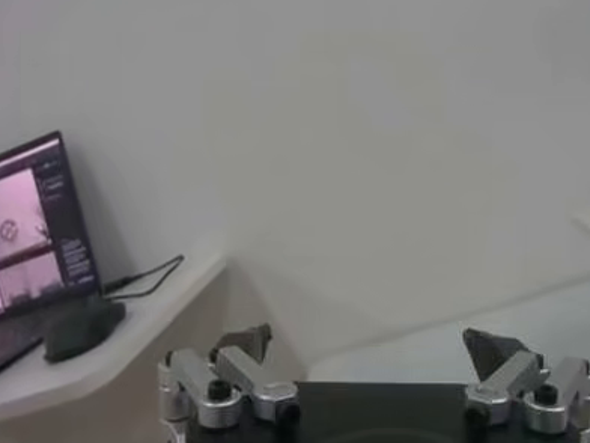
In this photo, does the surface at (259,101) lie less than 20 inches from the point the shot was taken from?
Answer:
nope
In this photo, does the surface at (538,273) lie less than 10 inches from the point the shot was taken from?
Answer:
nope
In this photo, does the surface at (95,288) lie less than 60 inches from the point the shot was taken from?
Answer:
yep
